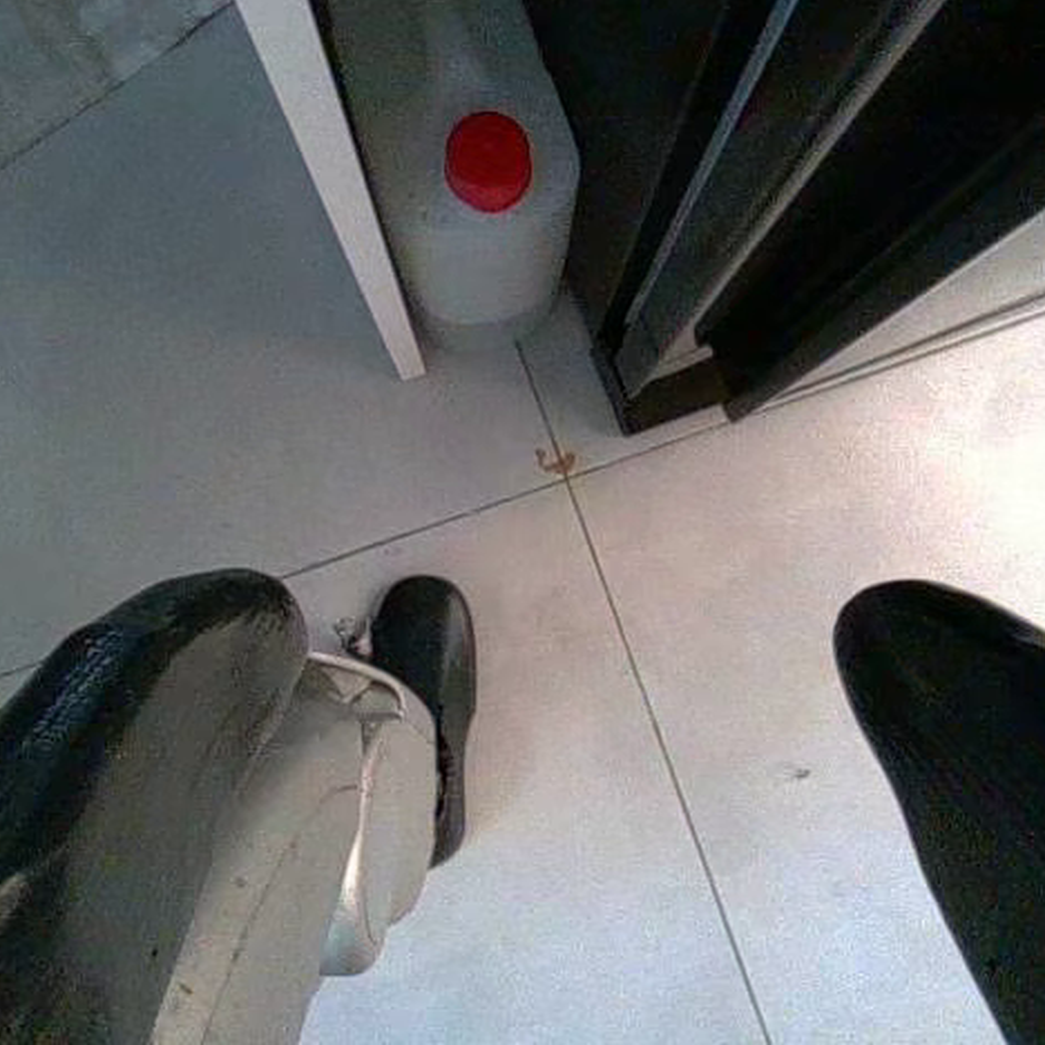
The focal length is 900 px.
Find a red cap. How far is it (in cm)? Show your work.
Position in the image: (490, 161)
Edges: (487, 112), (487, 211)
Apparent size = 211 - 112 = 99 px
Physical size ≈ 4.6 cm
Distance from the camera = focal length · physical size / apparent size = 900 · 4.6 / 99 = 41.8 cm
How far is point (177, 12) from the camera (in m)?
0.685
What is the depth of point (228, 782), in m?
0.089
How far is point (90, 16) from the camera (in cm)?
68.7
